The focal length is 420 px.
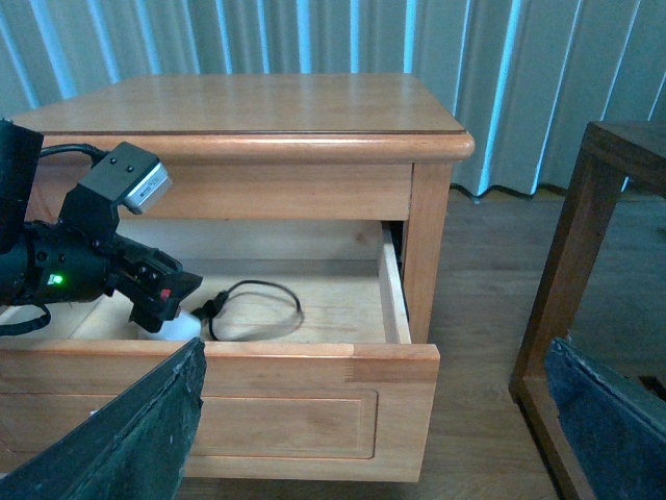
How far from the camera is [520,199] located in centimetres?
138.4

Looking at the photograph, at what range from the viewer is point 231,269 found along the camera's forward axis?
0.541 meters

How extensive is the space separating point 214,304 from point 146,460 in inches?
16.45

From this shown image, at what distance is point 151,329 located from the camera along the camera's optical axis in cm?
35.7

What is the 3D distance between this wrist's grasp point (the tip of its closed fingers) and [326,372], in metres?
0.182

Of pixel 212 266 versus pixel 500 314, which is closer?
pixel 212 266

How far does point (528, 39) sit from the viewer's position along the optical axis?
3.622 ft

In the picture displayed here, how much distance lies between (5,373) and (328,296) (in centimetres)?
30.3

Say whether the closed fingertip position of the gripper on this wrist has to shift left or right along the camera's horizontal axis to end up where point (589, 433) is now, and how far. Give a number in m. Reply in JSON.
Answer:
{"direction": "right", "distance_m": 0.043}

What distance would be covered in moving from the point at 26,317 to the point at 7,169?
201mm

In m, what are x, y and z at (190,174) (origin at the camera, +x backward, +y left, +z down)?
(-0.398, 0.138, -0.078)

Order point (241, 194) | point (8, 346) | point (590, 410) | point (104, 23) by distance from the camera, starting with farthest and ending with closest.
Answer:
point (104, 23)
point (241, 194)
point (8, 346)
point (590, 410)

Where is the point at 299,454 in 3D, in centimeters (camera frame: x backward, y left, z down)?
(-32.1, 2.7, 15.5)

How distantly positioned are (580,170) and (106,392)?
0.550 m

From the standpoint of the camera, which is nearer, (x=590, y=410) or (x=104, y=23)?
(x=590, y=410)

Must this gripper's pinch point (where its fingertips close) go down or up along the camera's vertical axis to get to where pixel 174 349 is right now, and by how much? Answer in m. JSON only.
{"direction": "down", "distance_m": 0.040}

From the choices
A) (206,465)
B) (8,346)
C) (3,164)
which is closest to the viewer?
(3,164)

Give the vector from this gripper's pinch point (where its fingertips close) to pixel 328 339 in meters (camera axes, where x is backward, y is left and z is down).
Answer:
(-0.331, 0.014, 0.065)

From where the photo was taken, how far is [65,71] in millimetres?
1163

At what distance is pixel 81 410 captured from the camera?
302 millimetres

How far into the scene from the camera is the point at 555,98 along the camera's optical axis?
1.157 m

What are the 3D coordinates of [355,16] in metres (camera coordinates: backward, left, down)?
(-1.108, -0.057, -0.644)

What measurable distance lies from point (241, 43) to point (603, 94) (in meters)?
1.011

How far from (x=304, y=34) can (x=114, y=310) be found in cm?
95.9

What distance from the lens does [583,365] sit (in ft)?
0.283

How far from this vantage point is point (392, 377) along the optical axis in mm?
274

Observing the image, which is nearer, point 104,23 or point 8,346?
point 8,346
